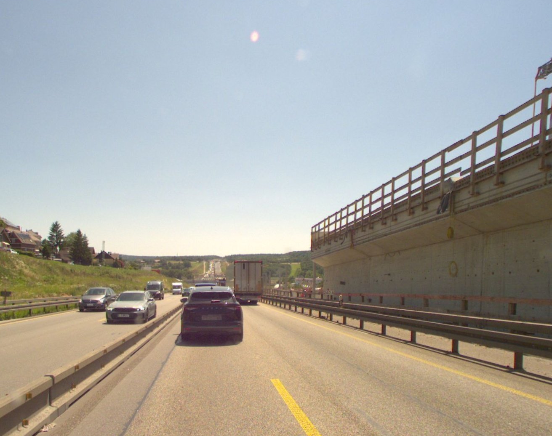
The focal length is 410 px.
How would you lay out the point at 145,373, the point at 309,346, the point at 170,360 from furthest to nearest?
the point at 309,346, the point at 170,360, the point at 145,373

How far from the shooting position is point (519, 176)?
1303 cm

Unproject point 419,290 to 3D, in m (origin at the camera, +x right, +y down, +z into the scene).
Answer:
(6.44, 3.42, 20.09)

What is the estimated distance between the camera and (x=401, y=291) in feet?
71.5

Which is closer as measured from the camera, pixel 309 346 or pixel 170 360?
pixel 170 360

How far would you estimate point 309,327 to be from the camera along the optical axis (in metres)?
15.8

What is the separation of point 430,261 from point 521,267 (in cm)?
527

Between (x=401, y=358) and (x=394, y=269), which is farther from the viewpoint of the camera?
(x=394, y=269)

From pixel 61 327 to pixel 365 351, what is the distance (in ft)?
38.3

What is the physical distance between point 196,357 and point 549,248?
1061 centimetres

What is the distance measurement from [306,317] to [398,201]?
705 centimetres

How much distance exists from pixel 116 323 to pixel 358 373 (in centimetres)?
1248

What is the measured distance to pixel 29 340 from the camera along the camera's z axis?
35.4 feet

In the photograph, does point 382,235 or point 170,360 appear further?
point 382,235

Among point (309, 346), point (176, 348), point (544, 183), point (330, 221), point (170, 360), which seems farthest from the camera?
point (330, 221)

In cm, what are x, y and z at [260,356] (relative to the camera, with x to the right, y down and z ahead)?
(-36, 307, 895)

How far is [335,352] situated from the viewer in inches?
383

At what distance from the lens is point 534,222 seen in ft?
45.6

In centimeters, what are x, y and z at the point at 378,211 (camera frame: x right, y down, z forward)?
(491, -21, 2223)

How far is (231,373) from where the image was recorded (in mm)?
6991

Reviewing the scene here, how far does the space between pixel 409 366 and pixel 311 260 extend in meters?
27.5

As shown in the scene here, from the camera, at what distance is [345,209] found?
27654mm

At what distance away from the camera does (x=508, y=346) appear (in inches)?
322
